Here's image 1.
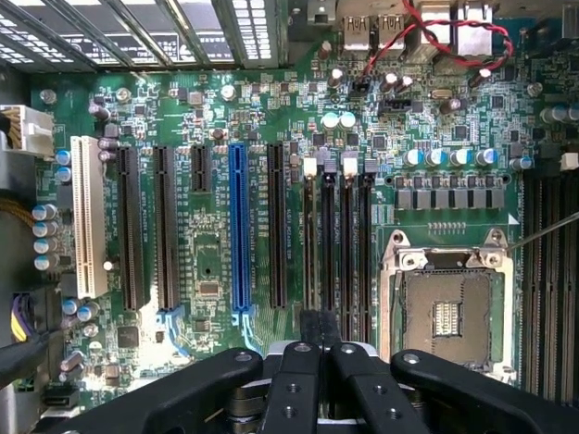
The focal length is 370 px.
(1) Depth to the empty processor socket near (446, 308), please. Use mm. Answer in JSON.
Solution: {"result_mm": 208}
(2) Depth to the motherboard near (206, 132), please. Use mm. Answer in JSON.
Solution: {"result_mm": 205}
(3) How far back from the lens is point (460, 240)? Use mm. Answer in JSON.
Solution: {"result_mm": 207}
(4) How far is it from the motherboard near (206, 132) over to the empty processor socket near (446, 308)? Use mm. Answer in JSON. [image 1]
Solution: {"result_mm": 170}
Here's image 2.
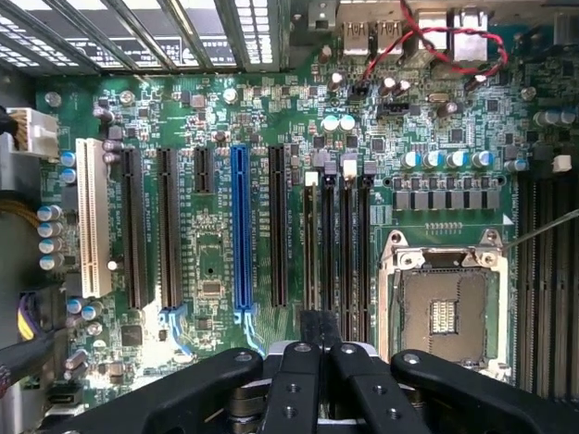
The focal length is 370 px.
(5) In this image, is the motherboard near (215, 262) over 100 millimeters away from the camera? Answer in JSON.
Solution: {"result": true}
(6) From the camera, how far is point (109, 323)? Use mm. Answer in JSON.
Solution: {"result_mm": 213}
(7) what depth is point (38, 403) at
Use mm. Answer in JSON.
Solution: {"result_mm": 206}
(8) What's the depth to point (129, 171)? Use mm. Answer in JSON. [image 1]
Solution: {"result_mm": 197}
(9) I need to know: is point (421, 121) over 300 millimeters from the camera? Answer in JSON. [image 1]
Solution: {"result": false}
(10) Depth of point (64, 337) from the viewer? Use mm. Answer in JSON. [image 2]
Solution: {"result_mm": 206}
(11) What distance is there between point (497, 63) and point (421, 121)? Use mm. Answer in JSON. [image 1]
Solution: {"result_mm": 49}
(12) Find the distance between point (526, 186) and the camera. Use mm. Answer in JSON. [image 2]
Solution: {"result_mm": 210}
